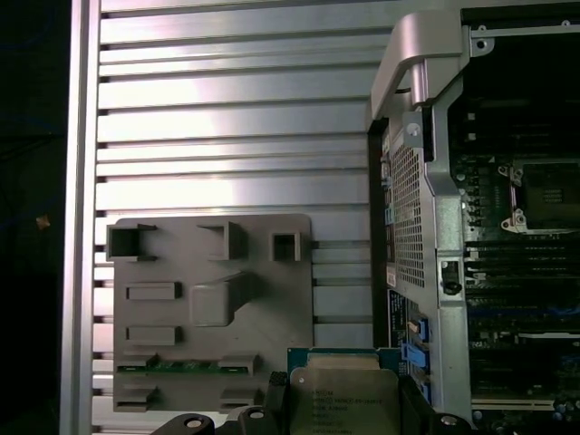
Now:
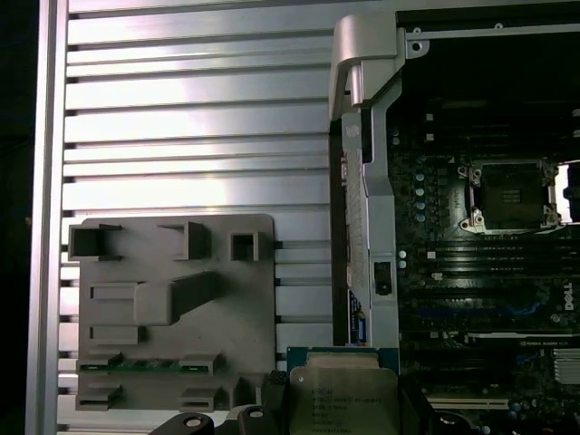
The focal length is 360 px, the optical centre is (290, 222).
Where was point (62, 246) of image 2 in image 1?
[95, 246]
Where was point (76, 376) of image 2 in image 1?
[111, 377]
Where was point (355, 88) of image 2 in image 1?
[417, 86]
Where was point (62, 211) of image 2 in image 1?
[96, 211]
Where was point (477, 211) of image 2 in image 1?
[518, 211]
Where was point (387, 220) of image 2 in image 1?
[454, 219]
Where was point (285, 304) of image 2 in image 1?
[323, 304]
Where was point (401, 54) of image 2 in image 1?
[466, 52]
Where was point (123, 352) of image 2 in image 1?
[159, 354]
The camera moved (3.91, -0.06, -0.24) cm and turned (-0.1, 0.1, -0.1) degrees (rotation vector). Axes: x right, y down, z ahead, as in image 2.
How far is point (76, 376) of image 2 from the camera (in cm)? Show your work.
Same point in image 1: (111, 377)
Lens distortion: small
With the camera's turn undone = (111, 377) rotated by (0.1, -0.1, 0.1) degrees = (110, 376)
Disparity in x = 110 - 76 = 34 px
Pixels from centre = 110 - 290 = -180 px
Depth = (focal length · move right - pixels from centre · move ahead) / disparity = (360 · 3.91 - (-180) · (-0.24)) / 34 = (1407.6 - 43.2) / 34 = 1364.4 / 34 = 40.1 cm
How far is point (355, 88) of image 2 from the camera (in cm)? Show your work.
Same point in image 1: (417, 86)
Lens distortion: small
With the camera's turn undone = (417, 86) rotated by (0.1, -0.1, 0.1) degrees = (417, 86)
Disparity in x = 417 - 355 = 62 px
Pixels from centre = 417 - 290 = 127 px
Depth = (focal length · move right - pixels from centre · move ahead) / disparity = (360 · 3.91 - 127 · (-0.24)) / 62 = (1407.6 - (-30.48)) / 62 = 1438.08 / 62 = 23.2 cm
